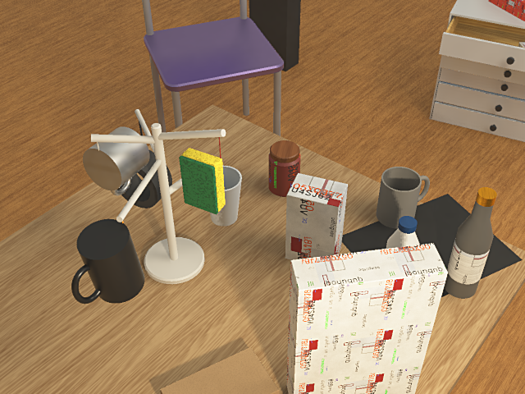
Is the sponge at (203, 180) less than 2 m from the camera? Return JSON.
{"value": true}

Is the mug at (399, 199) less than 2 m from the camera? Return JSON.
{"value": true}

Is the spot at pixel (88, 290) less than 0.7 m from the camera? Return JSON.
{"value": false}

